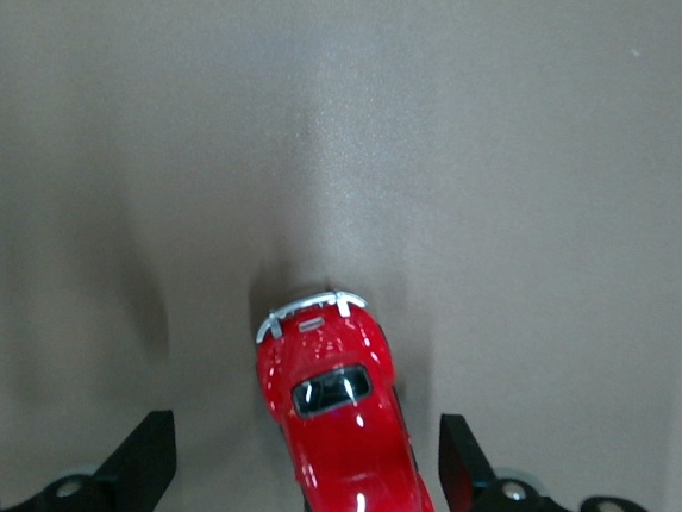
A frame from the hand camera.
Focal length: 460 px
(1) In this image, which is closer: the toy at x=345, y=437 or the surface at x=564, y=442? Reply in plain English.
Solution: Closer: the toy at x=345, y=437
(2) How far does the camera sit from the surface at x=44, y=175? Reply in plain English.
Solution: It's 147 millimetres away.
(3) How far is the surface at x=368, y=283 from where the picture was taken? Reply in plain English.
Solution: Its depth is about 169 millimetres.
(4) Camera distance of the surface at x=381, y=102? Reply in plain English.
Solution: 160 millimetres from the camera.
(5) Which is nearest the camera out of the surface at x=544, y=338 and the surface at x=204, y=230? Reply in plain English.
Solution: The surface at x=204, y=230, by the look of it.
